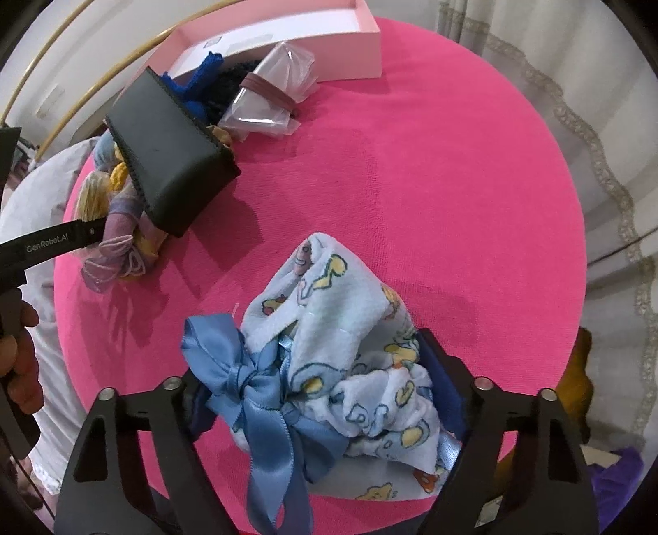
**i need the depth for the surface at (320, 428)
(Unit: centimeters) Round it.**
Approximately 6 cm

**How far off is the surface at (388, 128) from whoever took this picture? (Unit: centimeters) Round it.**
Approximately 13 cm

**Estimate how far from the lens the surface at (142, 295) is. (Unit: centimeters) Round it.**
Approximately 13 cm

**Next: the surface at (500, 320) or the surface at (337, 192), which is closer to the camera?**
The surface at (500, 320)

